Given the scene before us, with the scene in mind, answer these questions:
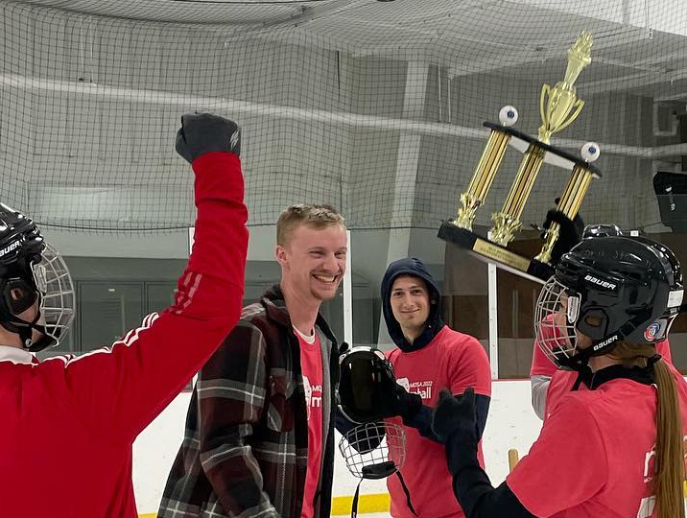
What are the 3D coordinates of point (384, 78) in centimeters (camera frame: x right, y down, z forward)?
(36, -156, 1030)

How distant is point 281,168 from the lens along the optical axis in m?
9.43

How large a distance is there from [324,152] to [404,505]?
22.6ft

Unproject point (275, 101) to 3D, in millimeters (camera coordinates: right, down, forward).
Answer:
(-536, -1276, 9737)

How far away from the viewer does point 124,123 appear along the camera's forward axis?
9211mm

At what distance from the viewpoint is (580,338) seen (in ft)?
6.06

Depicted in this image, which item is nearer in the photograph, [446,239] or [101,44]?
[446,239]

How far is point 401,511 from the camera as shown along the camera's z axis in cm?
312

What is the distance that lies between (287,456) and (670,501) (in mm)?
771

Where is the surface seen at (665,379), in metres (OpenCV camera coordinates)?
(0.52, 0.19, 1.84)

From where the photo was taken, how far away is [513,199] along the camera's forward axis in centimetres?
254

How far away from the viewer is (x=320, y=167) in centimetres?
973

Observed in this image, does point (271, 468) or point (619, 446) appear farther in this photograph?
point (271, 468)

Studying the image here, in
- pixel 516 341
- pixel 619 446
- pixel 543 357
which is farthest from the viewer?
pixel 516 341

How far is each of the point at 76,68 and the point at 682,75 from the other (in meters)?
5.18

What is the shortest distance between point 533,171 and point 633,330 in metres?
0.78

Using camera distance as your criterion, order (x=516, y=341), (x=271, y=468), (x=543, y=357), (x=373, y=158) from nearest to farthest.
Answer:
(x=271, y=468) → (x=543, y=357) → (x=516, y=341) → (x=373, y=158)

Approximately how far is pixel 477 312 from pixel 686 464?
654cm

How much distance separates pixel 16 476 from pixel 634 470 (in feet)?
2.97

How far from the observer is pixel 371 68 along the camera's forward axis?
10.3m

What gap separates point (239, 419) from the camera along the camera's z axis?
2204 millimetres

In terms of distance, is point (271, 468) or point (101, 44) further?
point (101, 44)

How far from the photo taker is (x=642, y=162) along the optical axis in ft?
39.5
